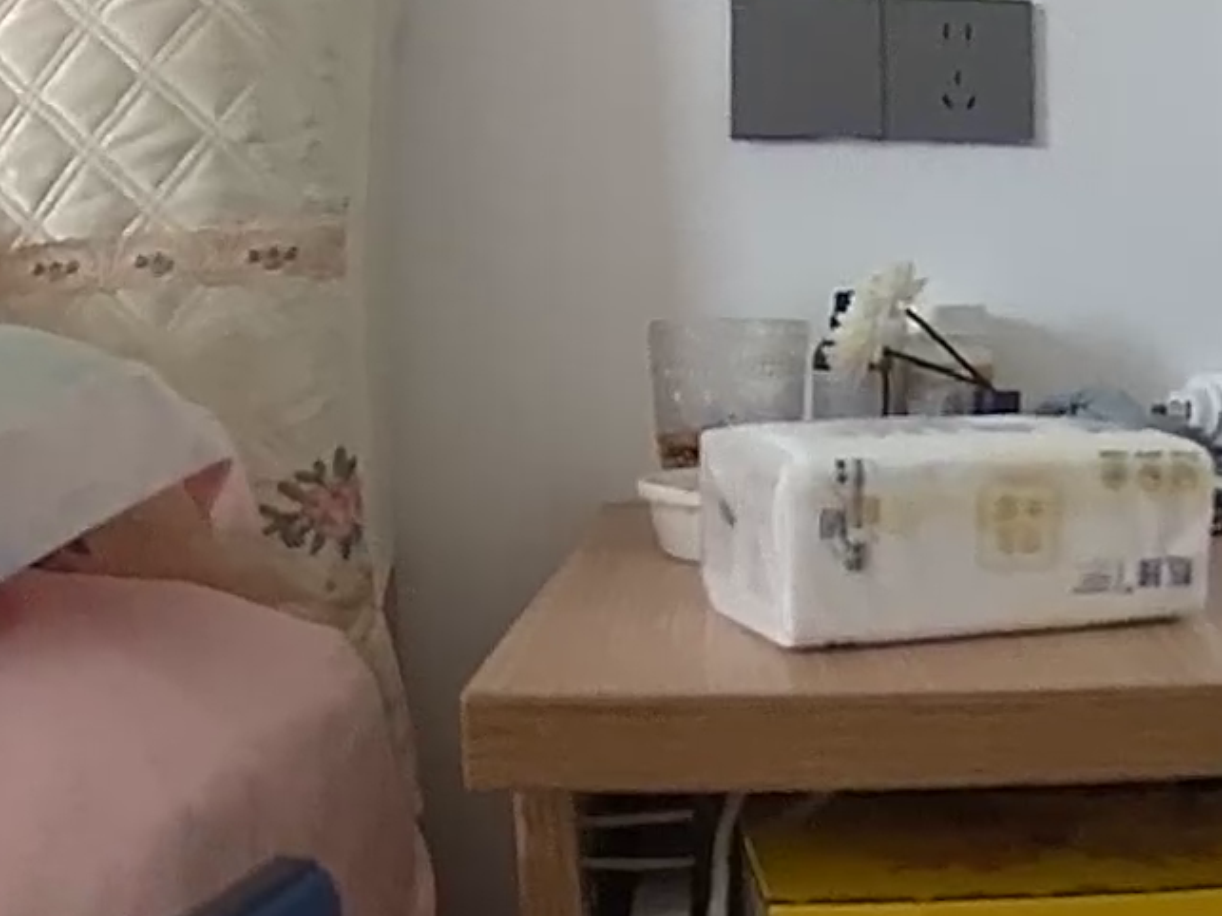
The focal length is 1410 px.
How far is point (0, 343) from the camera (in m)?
0.431
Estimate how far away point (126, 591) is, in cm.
53.0
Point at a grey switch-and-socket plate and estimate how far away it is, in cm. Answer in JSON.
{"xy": [818, 69], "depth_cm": 73.3}
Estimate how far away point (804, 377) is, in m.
0.657
